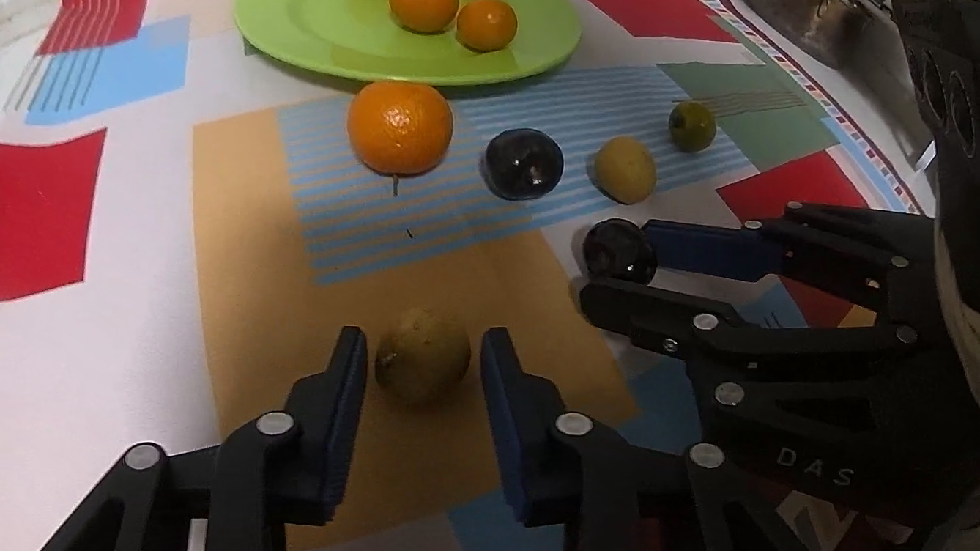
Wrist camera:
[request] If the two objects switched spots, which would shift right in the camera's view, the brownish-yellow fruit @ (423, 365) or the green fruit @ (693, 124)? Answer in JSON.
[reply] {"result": "the brownish-yellow fruit"}
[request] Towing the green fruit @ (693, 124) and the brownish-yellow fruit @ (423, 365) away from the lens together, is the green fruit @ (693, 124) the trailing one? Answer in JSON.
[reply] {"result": "no"}
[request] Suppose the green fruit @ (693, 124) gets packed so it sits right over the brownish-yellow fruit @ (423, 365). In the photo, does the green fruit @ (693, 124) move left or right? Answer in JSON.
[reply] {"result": "left"}
